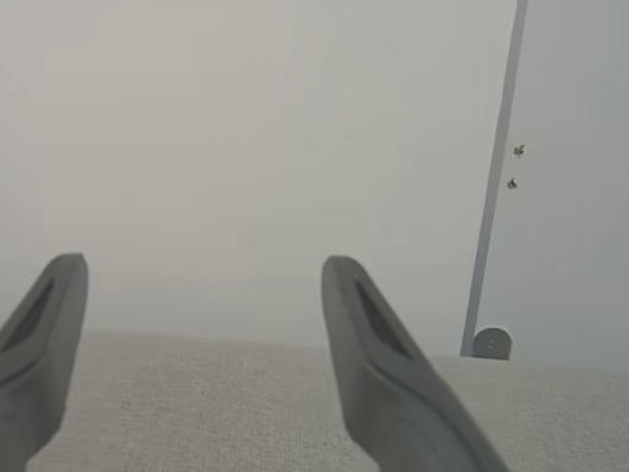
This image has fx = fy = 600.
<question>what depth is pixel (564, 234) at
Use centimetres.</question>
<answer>74.6 centimetres</answer>
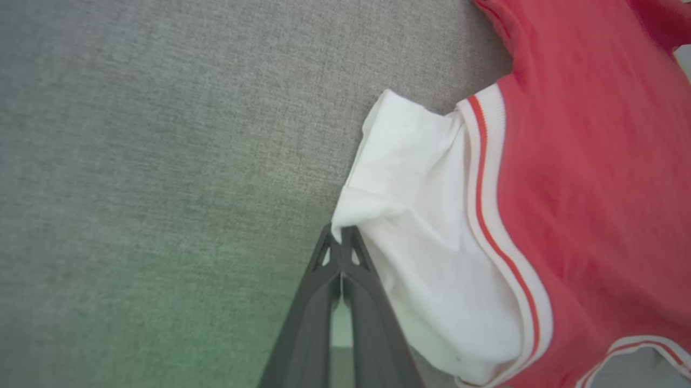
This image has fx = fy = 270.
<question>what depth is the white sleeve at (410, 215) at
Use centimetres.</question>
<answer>10.7 centimetres</answer>
